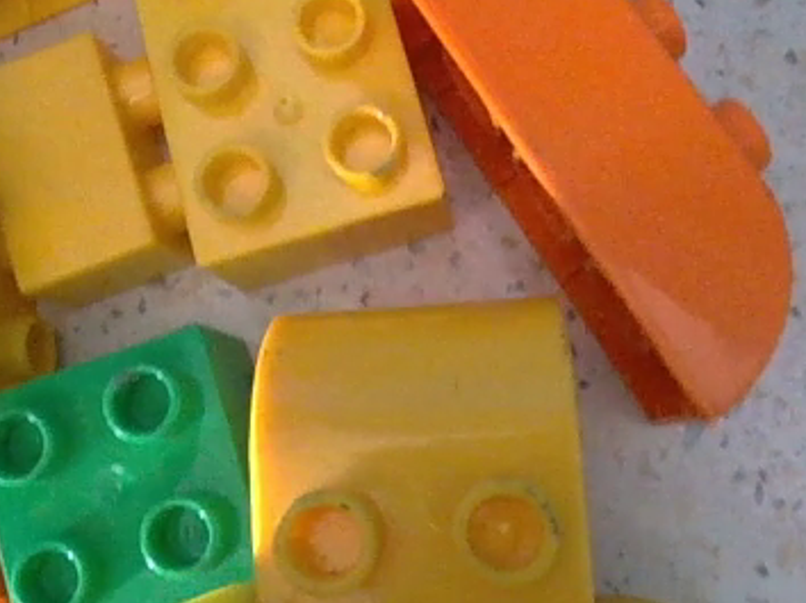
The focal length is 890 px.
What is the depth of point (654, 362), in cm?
11.3
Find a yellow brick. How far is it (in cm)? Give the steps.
Position in the image: (285, 83)
Endpoints: (161, 112), (400, 43)
Size in the image = sqrt((400 - 161)^2 + (112 - 43)^2) = 249 px
Physical size ≈ 3.1 cm
Distance = focal length * physical size / size in the image = 890 * 3.1 / 249 = 11.1 cm
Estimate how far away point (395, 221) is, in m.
0.112
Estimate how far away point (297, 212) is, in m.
0.108
